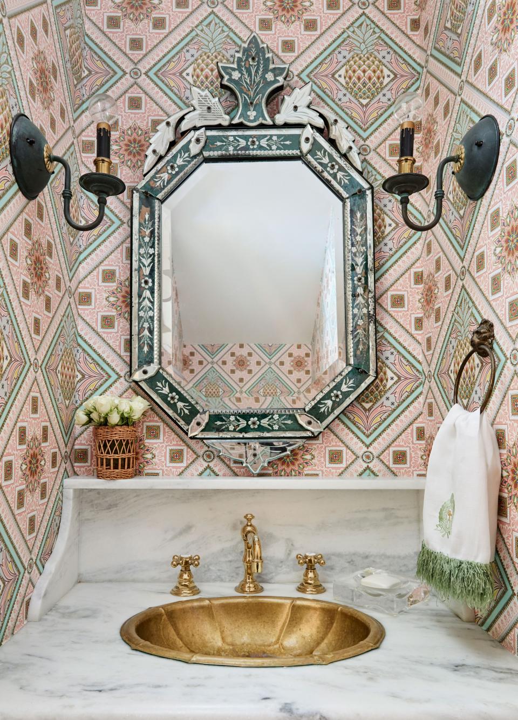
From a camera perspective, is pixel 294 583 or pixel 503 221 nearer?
pixel 503 221

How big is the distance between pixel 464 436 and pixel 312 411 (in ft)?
1.40

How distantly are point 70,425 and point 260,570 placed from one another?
0.59 meters

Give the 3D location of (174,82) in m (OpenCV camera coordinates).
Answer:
(-0.22, -0.73, 1.55)

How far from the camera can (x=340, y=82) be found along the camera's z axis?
1.55m

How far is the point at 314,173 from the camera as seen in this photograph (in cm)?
149

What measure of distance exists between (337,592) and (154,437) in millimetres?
576

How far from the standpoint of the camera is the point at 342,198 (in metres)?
1.49

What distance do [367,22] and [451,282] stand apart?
2.52 feet

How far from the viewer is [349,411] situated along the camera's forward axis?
4.90 feet

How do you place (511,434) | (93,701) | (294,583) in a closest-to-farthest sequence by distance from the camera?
1. (93,701)
2. (511,434)
3. (294,583)

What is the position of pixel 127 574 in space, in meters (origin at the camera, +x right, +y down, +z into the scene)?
(-0.33, 0.53, 1.46)

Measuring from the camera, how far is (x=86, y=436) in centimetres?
149

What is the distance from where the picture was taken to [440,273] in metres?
1.41

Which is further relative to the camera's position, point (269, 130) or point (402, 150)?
point (269, 130)

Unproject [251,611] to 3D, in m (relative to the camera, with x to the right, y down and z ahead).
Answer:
(-0.02, 0.56, 1.31)

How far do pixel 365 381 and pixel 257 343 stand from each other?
0.28m

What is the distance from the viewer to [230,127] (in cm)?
150

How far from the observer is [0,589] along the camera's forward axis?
1.08m

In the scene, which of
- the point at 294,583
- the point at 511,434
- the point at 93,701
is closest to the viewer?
the point at 93,701

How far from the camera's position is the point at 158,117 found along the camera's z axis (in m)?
1.55

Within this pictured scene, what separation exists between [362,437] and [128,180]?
905 mm

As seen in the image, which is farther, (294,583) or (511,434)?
(294,583)
